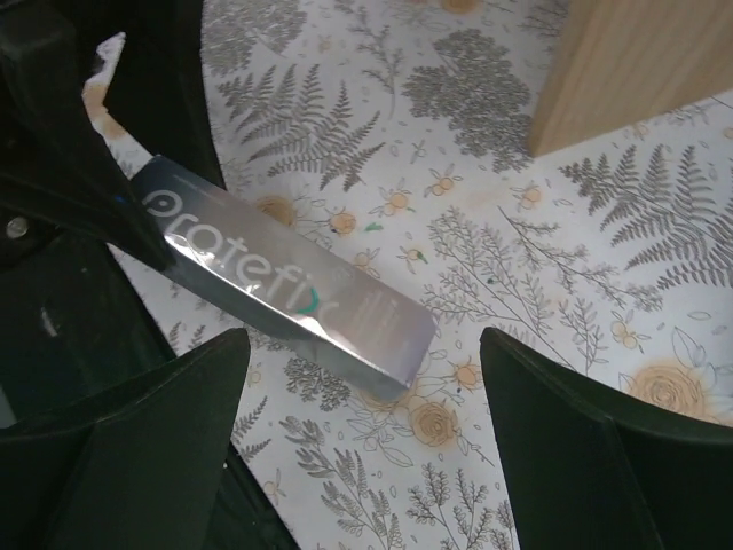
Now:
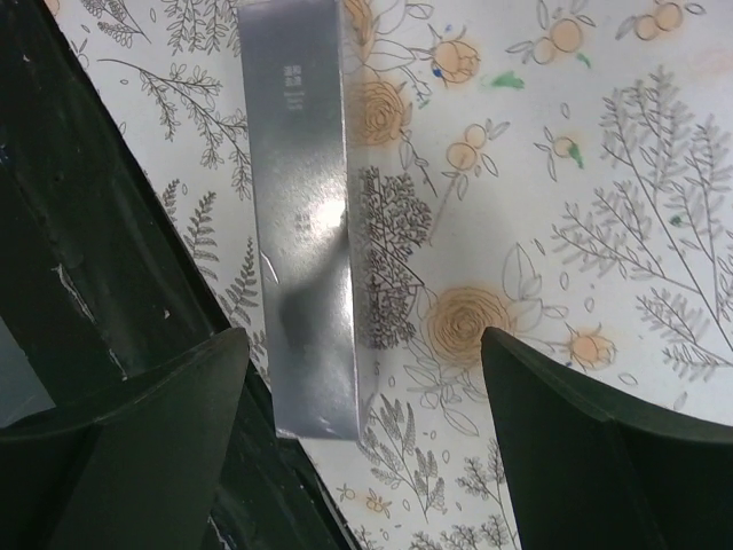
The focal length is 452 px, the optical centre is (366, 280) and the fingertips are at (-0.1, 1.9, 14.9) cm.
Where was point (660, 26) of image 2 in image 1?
[444, 188]
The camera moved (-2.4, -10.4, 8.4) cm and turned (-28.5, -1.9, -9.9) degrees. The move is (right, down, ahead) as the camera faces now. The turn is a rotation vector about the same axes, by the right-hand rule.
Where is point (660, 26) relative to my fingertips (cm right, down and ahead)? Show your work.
In image 1: (444, 188)
Lens distortion: small
Without the rotation = (444, 188) rotated by (28.5, 1.9, 9.9) degrees = (525, -77)
Shift in x = 525 - 660 = -135 px
Pixels from centre = 525 - 366 = 159 px
Depth = (focal length * move right - pixels from centre * move ahead) / shift = (452 * (-2.4) - 159 * 8.4) / (-135) = (-1084.8 - 1335.6) / (-135) = -2420.4 / (-135) = 17.9 cm
Right of the camera ~ 11.8 cm
Down from the camera ~ -10.2 cm
Offset = (right, down, depth) - fingertips = (11.8, -10.2, 17.9) - (-0.1, 1.9, 14.9) = (11.9, -12.1, 3.0) cm
Is that point where the fingertips would close? no
